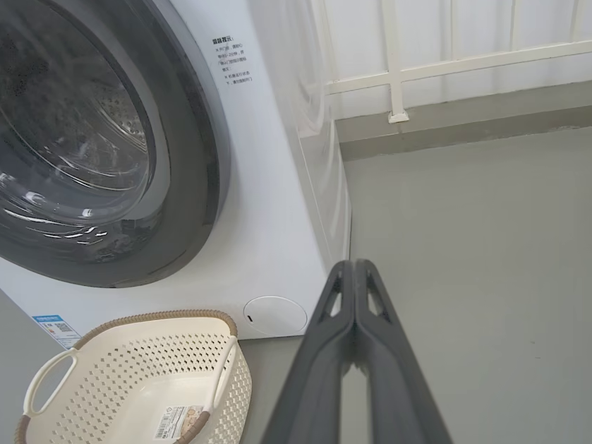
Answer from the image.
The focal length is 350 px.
The estimated depth of the white railing at (532,54) from the camera is 92.7 cm.
Of the basket at (125,363) and the spot at pixel (582,14), the one farther from the camera is the spot at pixel (582,14).
Seen from the camera, the spot at pixel (32,131) lies at a depth of 49.8 cm.
Of the spot at pixel (137,339) and the spot at pixel (242,138), the more distant from the viewpoint is the spot at pixel (137,339).
The range from the camera to the spot at pixel (185,414) is 57.4 cm.
